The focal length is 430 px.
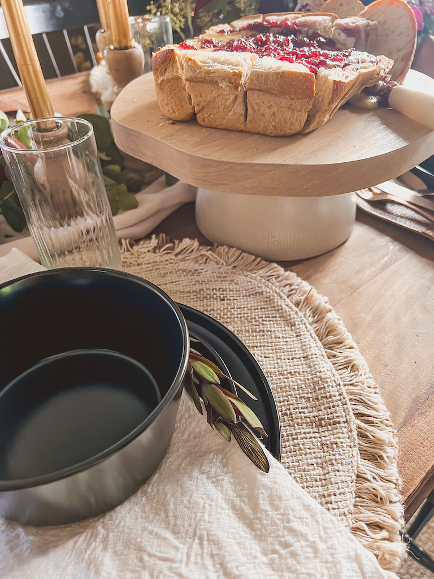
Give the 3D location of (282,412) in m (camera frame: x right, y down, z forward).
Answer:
(0.05, 0.10, 0.36)

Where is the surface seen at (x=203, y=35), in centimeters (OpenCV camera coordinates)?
(-2, -38, 65)

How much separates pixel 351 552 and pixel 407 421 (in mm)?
163

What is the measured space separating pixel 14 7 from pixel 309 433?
44 centimetres

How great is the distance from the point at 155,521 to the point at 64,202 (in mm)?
312

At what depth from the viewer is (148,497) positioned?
27cm

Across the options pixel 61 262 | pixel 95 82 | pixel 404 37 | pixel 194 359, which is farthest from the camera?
pixel 95 82

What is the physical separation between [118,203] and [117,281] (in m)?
0.30

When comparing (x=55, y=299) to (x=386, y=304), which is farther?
(x=386, y=304)

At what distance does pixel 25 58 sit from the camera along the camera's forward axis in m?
0.41

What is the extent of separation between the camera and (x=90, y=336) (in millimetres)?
363

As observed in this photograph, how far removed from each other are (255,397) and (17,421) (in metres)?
0.17

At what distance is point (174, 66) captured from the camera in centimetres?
50

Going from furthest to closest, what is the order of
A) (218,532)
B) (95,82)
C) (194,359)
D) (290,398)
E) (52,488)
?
1. (95,82)
2. (290,398)
3. (194,359)
4. (218,532)
5. (52,488)

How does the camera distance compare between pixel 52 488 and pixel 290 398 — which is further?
pixel 290 398

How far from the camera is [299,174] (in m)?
0.43

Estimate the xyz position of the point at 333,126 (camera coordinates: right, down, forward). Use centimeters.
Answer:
(13, -19, 50)

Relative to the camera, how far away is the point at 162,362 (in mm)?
320

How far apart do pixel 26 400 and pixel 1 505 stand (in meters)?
0.11

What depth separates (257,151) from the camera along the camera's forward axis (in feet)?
1.50

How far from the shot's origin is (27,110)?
30.7 inches

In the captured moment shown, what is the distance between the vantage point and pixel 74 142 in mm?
392

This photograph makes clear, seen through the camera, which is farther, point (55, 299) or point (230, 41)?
point (230, 41)
